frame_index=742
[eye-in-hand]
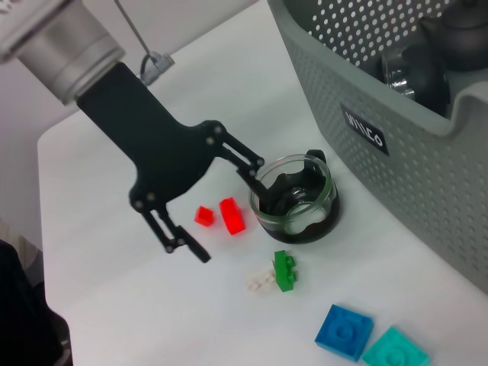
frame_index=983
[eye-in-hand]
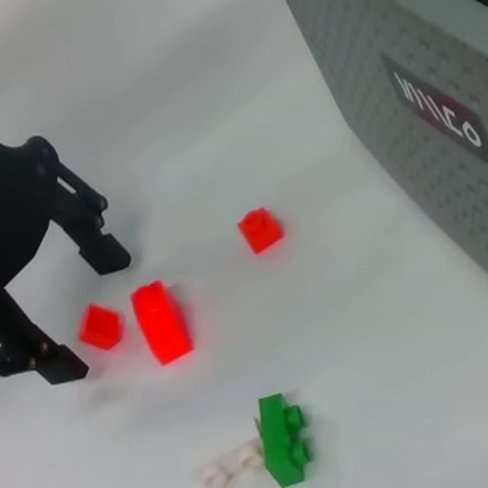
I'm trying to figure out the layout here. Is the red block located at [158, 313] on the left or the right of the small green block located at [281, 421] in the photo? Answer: left
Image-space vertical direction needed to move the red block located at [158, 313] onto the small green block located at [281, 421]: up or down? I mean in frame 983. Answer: down
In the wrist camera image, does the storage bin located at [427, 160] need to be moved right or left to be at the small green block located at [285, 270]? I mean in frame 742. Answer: left
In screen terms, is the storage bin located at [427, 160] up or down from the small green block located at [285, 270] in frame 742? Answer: up
